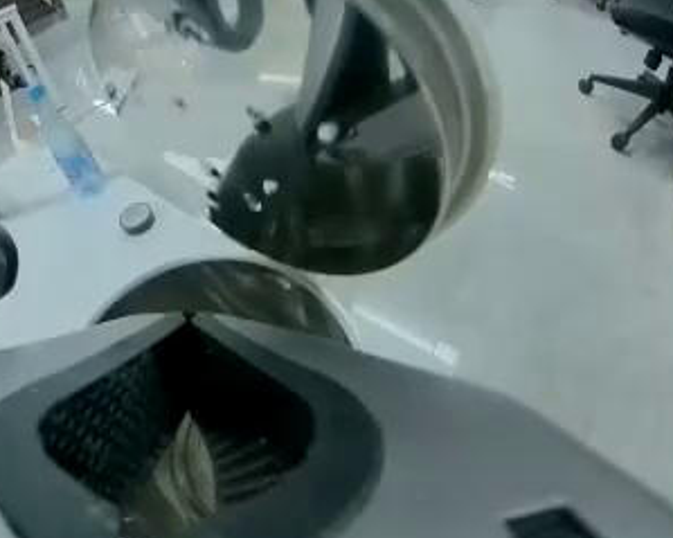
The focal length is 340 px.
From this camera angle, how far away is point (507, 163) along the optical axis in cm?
118.2

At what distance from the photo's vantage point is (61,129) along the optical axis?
15.37 inches

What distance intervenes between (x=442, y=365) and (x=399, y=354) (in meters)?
0.099

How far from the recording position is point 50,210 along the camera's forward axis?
479 millimetres

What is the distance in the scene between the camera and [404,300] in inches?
36.77

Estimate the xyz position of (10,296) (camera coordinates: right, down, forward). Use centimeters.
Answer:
(-48.2, 8.6, 38.1)

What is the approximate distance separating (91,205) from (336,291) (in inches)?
25.38

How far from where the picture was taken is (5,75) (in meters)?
1.735

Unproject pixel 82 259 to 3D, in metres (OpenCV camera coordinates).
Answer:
(-0.378, 0.011, 0.431)

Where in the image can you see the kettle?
(223, 287)

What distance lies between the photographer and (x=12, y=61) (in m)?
1.679

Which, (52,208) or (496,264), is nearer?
(52,208)

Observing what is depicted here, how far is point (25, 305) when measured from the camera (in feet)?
1.240

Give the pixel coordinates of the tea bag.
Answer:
(176, 462)

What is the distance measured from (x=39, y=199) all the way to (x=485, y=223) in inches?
45.53

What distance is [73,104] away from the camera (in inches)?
63.00

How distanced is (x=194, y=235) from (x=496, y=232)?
0.870m
